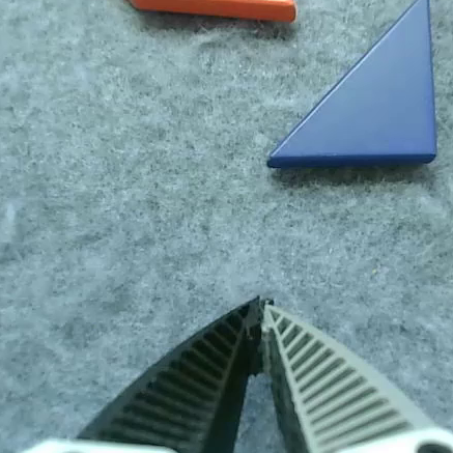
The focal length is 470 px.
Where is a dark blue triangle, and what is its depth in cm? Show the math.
Pixel: (372, 109)
Endpoints: (344, 76), (432, 159)
Size in the image = sqrt((432 - 344)^2 + (159 - 76)^2) = 121 px
Actual size ≈ 3.4 cm
Distance = focal length * actual size / size in the image = 470 * 3.4 / 121 = 13.2 cm
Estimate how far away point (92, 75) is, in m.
0.145
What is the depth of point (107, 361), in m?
0.135
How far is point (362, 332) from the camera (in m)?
0.133
